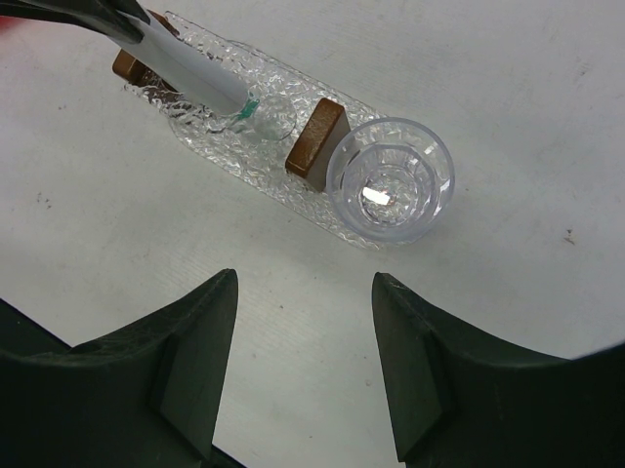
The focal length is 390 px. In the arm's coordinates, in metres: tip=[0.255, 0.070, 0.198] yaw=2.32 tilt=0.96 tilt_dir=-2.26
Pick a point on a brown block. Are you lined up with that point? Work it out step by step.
Brown block: pixel (326, 127)
Spot straight below the gripper: (346, 271)
Gap right in the image ≈ -0.007 m
Gap up in the image ≈ 0.104 m
Image right, in the arm's axes = (cos(yaw), sin(yaw)) = (cos(2.32), sin(2.32)) = (-0.681, 0.732)
Image up, in the arm's axes = (-sin(yaw), cos(yaw)) = (-0.732, -0.681)
Move = gap right × image right + gap up × image up = -0.007 × (-0.681, 0.732) + 0.104 × (-0.732, -0.681) = (-0.071, -0.076) m
Goal = tip + move = (0.255, 0.070) + (-0.071, -0.076) = (0.184, -0.006) m
Distance to move = √((-0.071)² + (-0.076)²) = 0.104 m
Lined up (within 0.02 m)? 0.104 ≥ 0.02, so no
